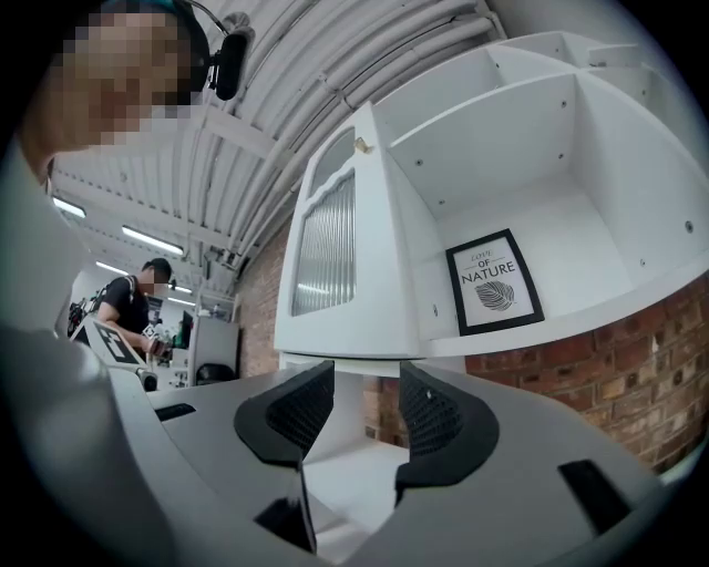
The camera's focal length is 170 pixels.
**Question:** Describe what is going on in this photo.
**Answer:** A gripper with two dark, textured jaws is held in front of a white cabinet with a ribbed-glass door and open shelves, one of which holds a framed print. A person wearing a headset is close by on the left, and another person in a dark shirt is farther back in the room. There are brick walls and a white ceiling with pipes and strip lights.

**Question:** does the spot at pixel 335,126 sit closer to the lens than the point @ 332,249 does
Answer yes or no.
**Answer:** No.

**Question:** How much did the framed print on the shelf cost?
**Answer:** Can't tell from the photo.

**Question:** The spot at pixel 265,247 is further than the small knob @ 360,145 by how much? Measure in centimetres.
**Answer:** 174.8 cm.

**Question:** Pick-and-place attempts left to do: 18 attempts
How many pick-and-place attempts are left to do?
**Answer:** There are 18 attempts left to do.

